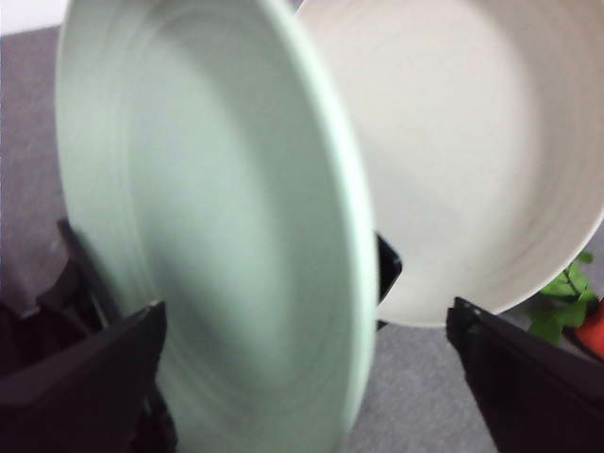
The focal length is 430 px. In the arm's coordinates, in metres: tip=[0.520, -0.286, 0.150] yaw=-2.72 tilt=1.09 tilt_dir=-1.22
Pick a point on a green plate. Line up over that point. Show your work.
Green plate: pixel (209, 237)
Spot straight below the gripper: (308, 313)
Offset right in the picture ≈ -0.036 m
Offset up in the picture ≈ 0.037 m
Picture right, in the arm's axes = (cos(yaw), sin(yaw)) = (cos(-2.72), sin(-2.72)) = (-0.912, -0.409)
Picture up, in the arm's axes = (-sin(yaw), cos(yaw)) = (0.409, -0.912)
Move = offset right × picture right + offset up × picture up = -0.036 × (-0.912, -0.409) + 0.037 × (0.409, -0.912) = (0.048, -0.019) m
Goal = tip + move = (0.520, -0.286) + (0.048, -0.019) = (0.568, -0.305) m
Distance to move = √(0.048² + (-0.019)²) = 0.052 m
Lined up to begin with (within 0.02 m)? 0.052 ≥ 0.02, so no
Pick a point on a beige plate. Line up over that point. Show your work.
Beige plate: pixel (472, 142)
Spot straight below the gripper: (308, 313)
Offset right in the picture ≈ 0.083 m
Offset up in the picture ≈ 0.105 m
Picture right, in the arm's axes = (cos(yaw), sin(yaw)) = (cos(-2.72), sin(-2.72)) = (-0.912, -0.409)
Picture up, in the arm's axes = (-sin(yaw), cos(yaw)) = (0.409, -0.912)
Move = offset right × picture right + offset up × picture up = 0.083 × (-0.912, -0.409) + 0.105 × (0.409, -0.912) = (-0.033, -0.130) m
Goal = tip + move = (0.520, -0.286) + (-0.033, -0.130) = (0.487, -0.416) m
Distance to move = √((-0.033)² + (-0.130)²) = 0.134 m
Lined up to begin with (within 0.02 m)? 0.134 ≥ 0.02, so no
